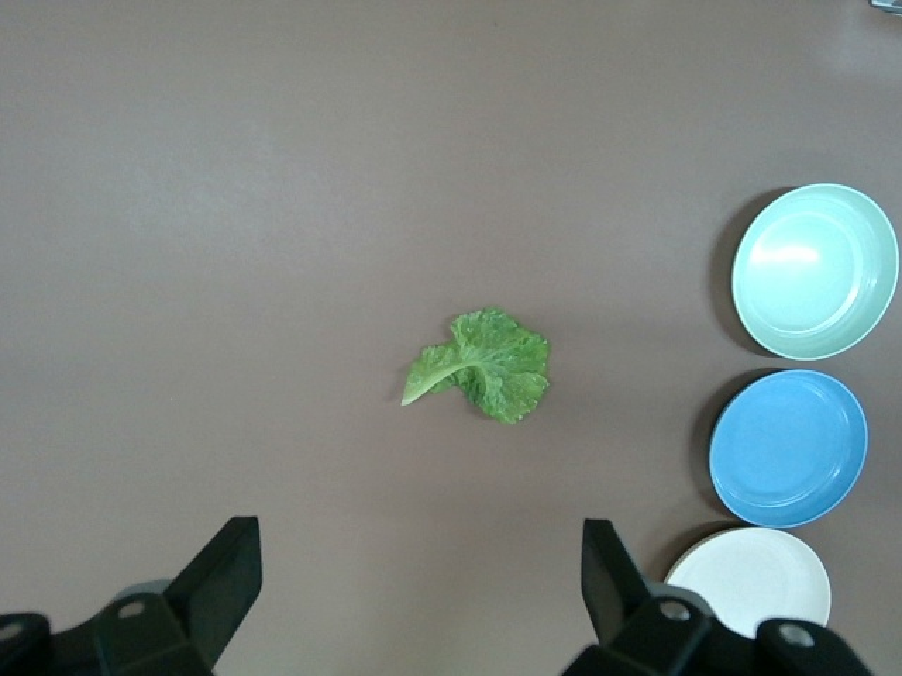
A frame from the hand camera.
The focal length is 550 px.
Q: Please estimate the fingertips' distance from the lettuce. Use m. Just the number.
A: 0.438
